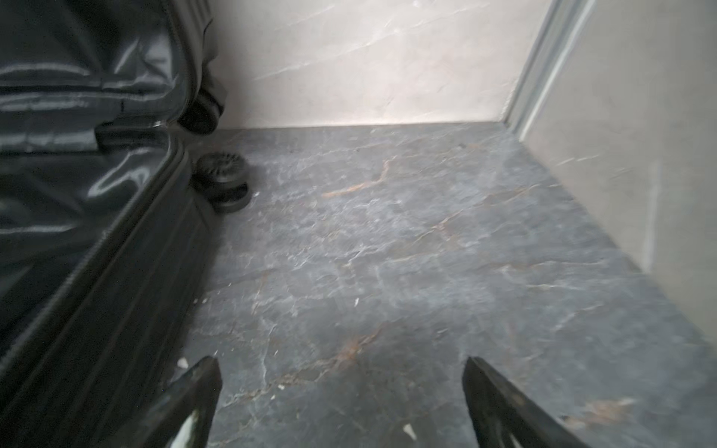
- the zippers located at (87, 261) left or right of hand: left
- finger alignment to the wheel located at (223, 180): 12.7 centimetres to the left and 1.2 centimetres up
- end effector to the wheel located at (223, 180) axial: 18.1 centimetres
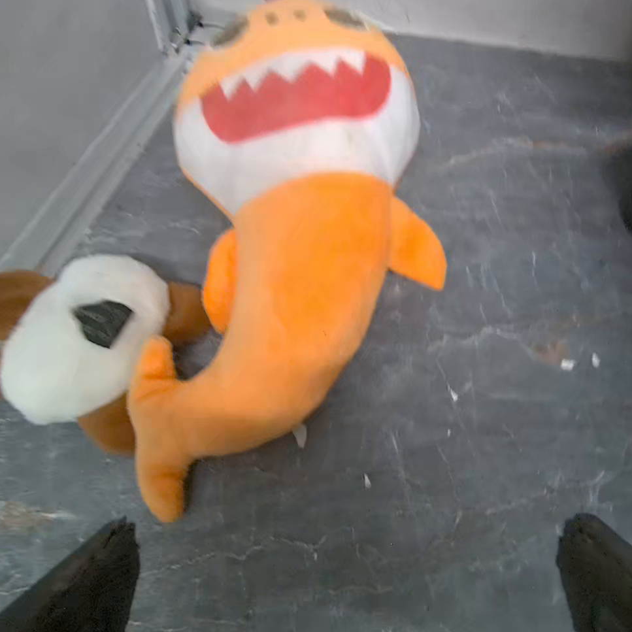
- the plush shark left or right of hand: left
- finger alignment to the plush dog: 10.7 centimetres to the left and 0.1 centimetres up
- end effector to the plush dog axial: 8.7 centimetres
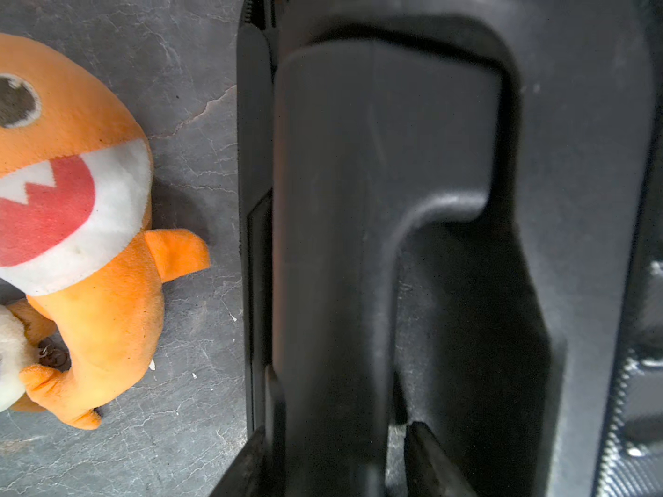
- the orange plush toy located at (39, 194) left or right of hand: left
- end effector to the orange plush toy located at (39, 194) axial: 8.3 centimetres
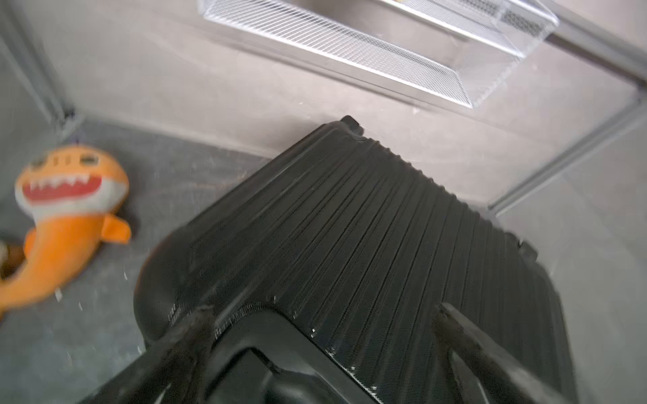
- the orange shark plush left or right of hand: left
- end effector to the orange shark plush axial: 19.5 centimetres
